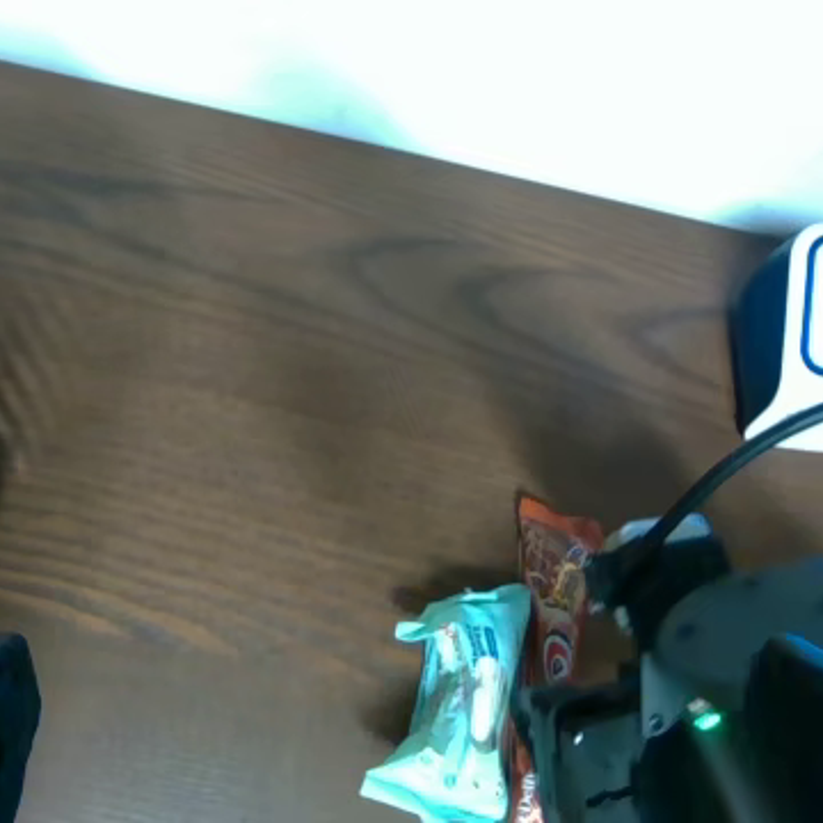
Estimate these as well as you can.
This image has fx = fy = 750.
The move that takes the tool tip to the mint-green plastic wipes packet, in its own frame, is 2.5 centimetres to the right, 23.4 centimetres down and 16.6 centimetres forward.
